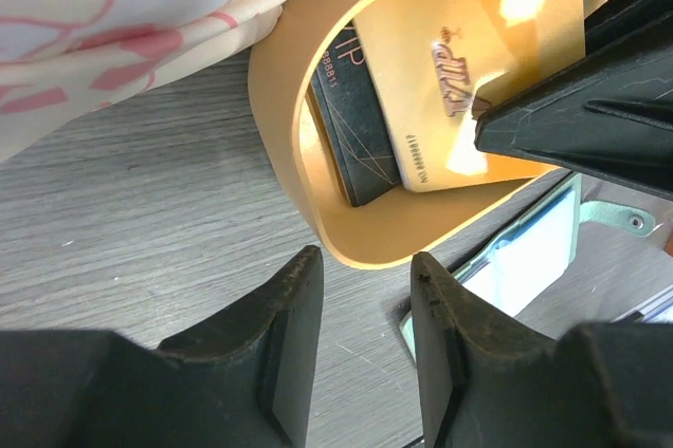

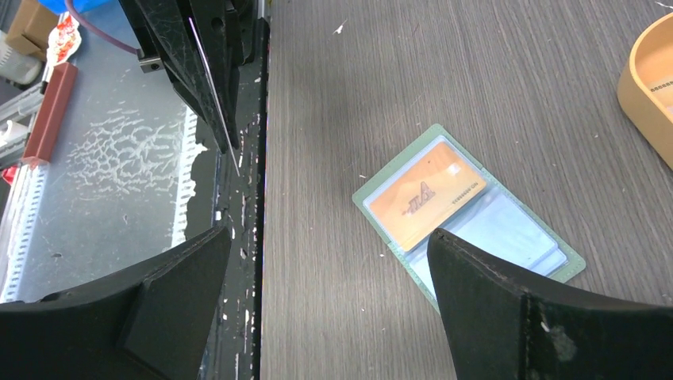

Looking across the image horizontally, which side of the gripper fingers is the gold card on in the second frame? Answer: right
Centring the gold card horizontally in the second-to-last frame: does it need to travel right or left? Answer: left
